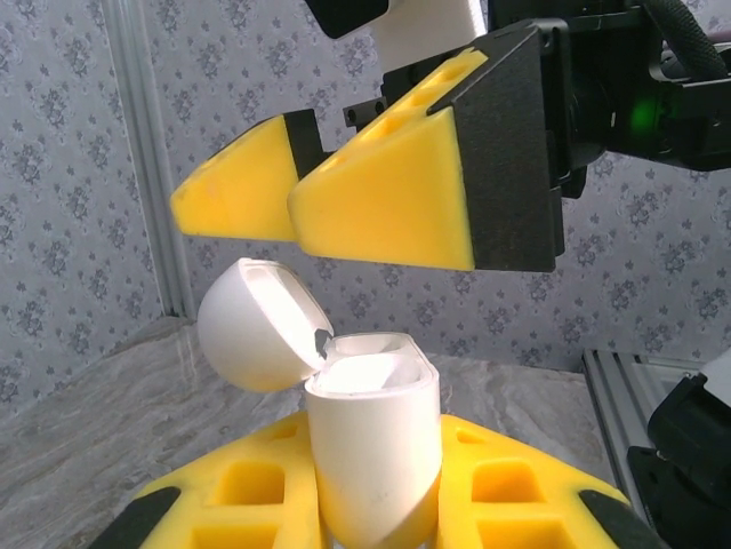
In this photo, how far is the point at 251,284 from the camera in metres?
0.08

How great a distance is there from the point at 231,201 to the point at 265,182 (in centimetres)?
1.6

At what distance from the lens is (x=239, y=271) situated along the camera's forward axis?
7.9cm

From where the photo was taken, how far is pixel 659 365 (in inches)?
25.43

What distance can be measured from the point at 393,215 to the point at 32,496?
0.54 metres

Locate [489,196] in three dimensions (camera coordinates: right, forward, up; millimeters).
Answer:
(26, 93, 16)

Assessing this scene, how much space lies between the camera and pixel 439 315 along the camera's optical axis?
2.344 feet

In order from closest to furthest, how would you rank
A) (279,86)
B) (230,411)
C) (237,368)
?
1. (237,368)
2. (230,411)
3. (279,86)

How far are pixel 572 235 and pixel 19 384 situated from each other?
77.8cm

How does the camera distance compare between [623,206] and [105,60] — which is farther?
[105,60]

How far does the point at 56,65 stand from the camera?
59.2 centimetres

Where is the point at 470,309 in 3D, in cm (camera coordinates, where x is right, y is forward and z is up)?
(16.7, 69.9, -5.4)

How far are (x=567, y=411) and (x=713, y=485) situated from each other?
263 mm

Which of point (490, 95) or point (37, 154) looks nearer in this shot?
point (490, 95)

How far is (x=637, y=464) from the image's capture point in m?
0.47

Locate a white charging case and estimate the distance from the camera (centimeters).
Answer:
[378, 456], 6.3 centimeters

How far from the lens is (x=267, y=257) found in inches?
28.92

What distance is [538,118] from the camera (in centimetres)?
9.4
